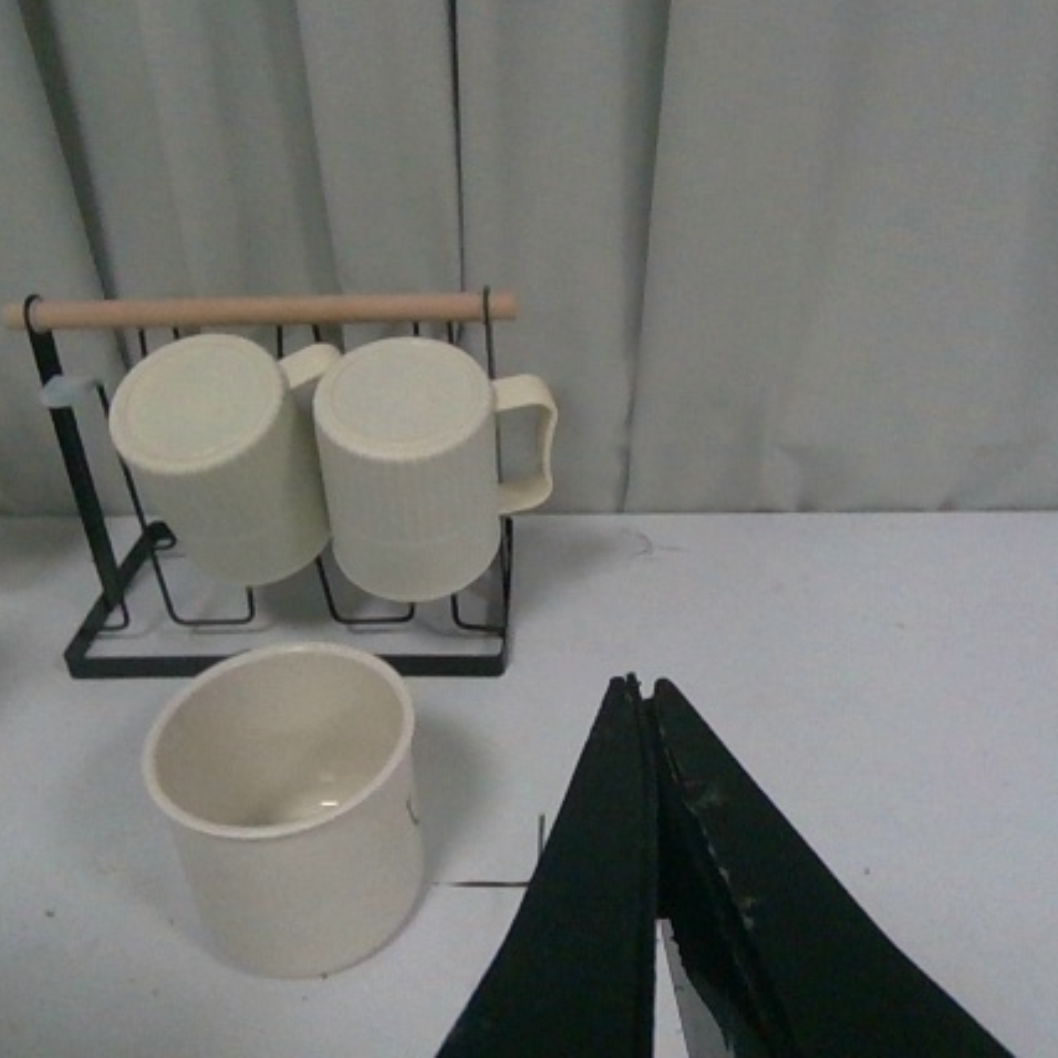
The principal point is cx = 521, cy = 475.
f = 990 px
Question: Can you work out the 3D position of the cup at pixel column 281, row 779 relative to the camera? Please use x forward, y right, z up and give the numbers in inches.
Answer: (16.1, -3.9, -5.0)

Question: What would the coordinates of the white mug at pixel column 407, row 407 be in the camera's reference frame (x forward, y right, z up), in inches?
Answer: (16.1, -1.8, 1.1)

